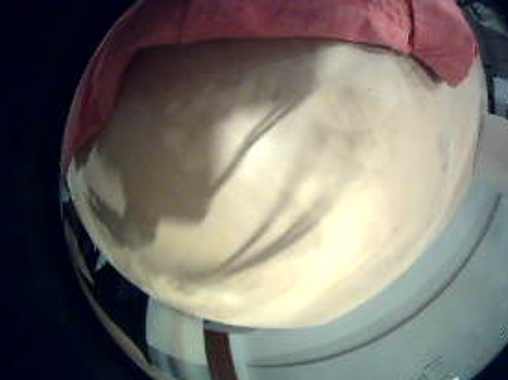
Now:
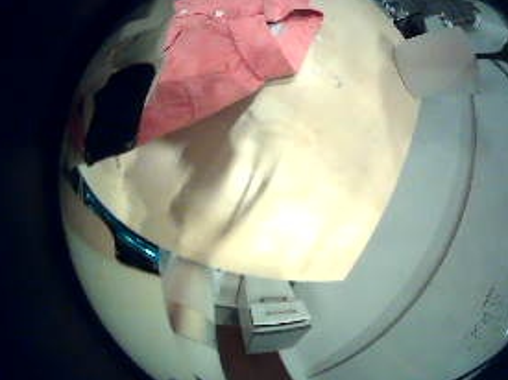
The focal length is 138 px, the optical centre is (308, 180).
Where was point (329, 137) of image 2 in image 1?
[398, 235]
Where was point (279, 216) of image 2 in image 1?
[295, 304]
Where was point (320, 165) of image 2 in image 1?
[369, 264]
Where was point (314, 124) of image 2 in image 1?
[395, 222]
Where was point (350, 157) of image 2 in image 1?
[399, 251]
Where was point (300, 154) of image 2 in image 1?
[357, 257]
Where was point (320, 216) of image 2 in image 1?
[336, 299]
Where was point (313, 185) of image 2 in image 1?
[348, 281]
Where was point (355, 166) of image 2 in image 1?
[397, 258]
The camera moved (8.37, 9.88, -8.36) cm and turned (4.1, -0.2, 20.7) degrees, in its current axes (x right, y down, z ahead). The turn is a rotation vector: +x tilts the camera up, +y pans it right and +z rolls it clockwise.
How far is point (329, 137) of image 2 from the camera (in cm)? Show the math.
Same point in image 1: (398, 235)
Lens distortion: too large to triangulate
Estimated depth ≈ 21.1 cm
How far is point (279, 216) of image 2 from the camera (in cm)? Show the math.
Same point in image 1: (295, 304)
Lens distortion: too large to triangulate
Estimated depth ≈ 20.3 cm
